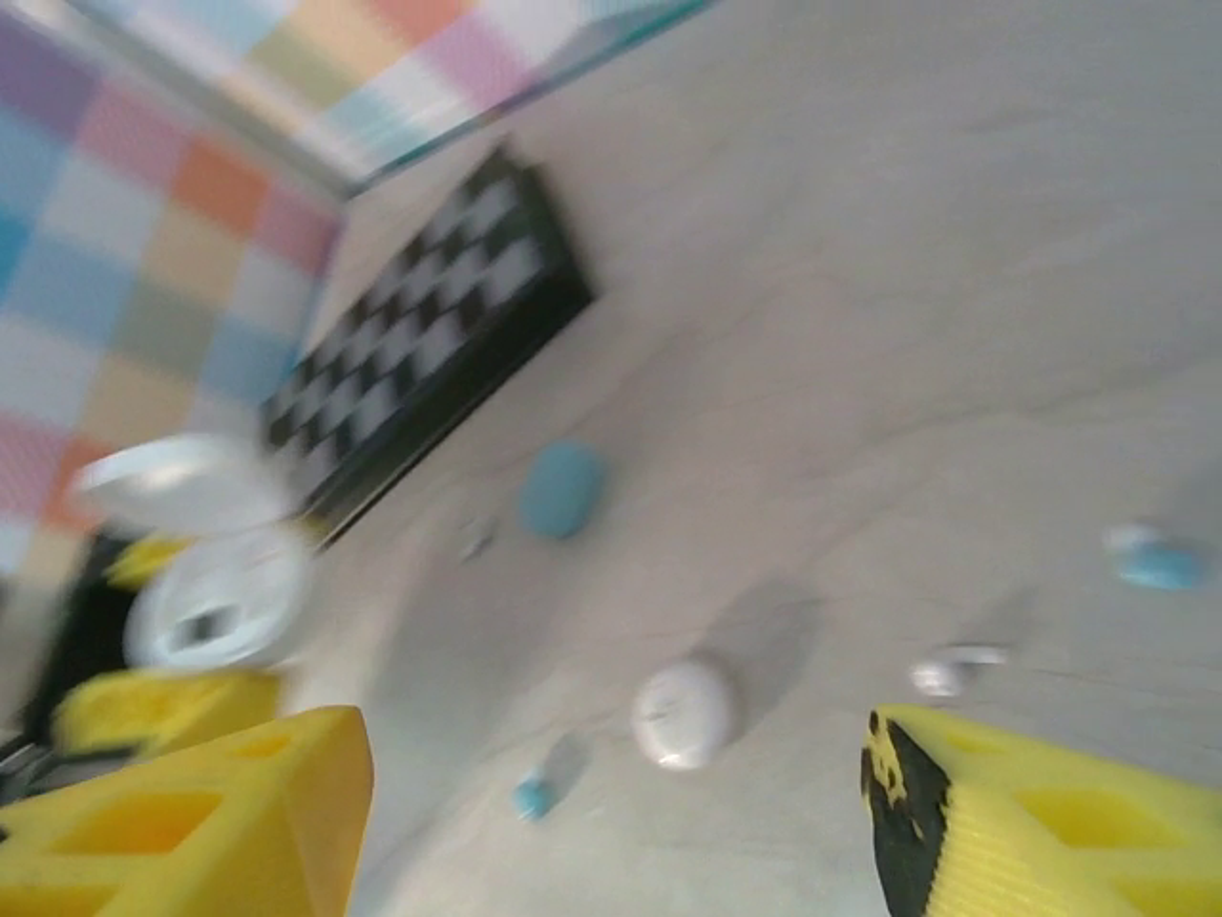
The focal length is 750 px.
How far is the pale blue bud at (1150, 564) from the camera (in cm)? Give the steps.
Physical size ≈ 2.0 cm
Edges: (1140, 585), (1164, 536)
Apparent size = √((1164 − 1140)² + (585 − 536)²) = 55 px
Depth = focal length × physical size ÷ apparent size = 750 × 2.0 ÷ 55 = 27.3 cm
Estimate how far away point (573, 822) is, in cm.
39.0
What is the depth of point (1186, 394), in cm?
27.7
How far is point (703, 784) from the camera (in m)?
0.35
